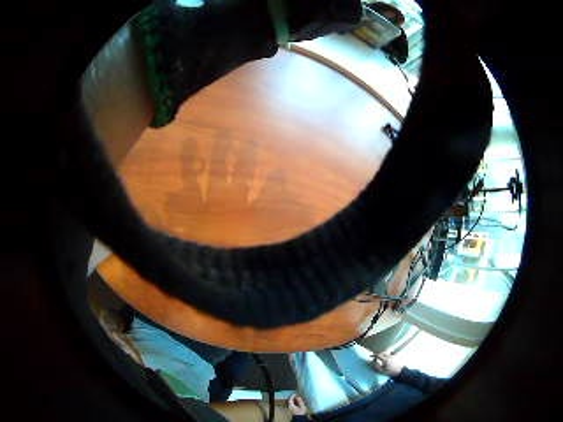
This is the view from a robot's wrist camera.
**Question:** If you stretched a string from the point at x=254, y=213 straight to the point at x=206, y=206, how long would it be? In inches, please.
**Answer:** Approximately 2.3 inches.

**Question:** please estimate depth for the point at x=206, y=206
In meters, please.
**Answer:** Approximately 0.145 meters.

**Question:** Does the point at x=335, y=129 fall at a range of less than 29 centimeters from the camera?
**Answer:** Yes.

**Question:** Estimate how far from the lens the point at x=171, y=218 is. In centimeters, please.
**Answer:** Approximately 13.3 centimeters.

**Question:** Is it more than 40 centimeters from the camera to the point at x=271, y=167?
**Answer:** No.

